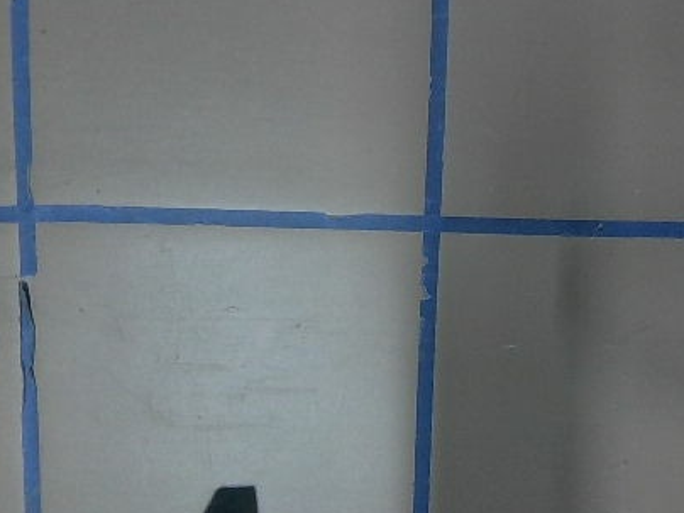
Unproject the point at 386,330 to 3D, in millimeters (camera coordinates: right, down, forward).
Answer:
(28, 46, 480)

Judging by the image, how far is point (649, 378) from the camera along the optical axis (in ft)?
1.558

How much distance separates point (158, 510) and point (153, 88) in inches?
10.27

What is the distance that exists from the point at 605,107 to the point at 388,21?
0.138 metres

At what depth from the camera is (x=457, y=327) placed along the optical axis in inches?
18.81

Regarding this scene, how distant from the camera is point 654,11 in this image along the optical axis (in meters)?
0.446

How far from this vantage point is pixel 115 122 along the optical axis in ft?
1.559

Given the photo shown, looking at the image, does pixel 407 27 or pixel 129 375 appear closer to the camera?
pixel 407 27

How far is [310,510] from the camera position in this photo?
49.9cm

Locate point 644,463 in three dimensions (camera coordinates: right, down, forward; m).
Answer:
(0.190, 0.130, 0.482)

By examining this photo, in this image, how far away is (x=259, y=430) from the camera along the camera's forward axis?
49.4 centimetres

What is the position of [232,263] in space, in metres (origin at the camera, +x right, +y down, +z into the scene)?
(-0.065, 0.004, 0.481)

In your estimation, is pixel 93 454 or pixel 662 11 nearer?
pixel 662 11

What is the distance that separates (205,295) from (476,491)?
0.209m

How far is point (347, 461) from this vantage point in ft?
1.618

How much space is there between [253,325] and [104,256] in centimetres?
9.8

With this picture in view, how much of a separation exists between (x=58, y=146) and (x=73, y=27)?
6.9cm

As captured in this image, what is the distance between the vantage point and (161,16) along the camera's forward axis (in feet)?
1.527

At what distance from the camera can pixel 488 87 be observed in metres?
0.458

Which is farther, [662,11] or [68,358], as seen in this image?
[68,358]

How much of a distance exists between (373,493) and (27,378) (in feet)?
0.738
